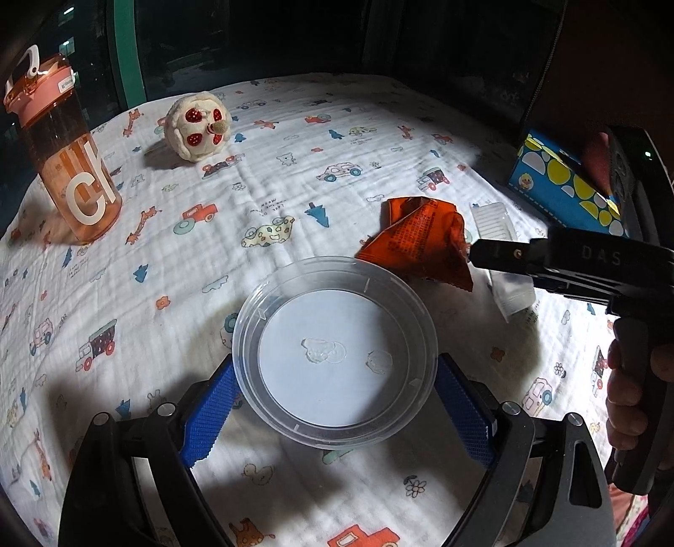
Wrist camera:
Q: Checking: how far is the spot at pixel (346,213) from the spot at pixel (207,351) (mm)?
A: 159 mm
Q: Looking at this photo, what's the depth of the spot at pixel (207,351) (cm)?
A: 14.8 cm
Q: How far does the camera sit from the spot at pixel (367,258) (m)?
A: 0.189 m
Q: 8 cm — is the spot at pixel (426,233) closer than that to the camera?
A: no
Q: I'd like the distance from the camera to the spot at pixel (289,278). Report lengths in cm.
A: 13.8 cm
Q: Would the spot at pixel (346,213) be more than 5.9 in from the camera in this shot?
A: yes
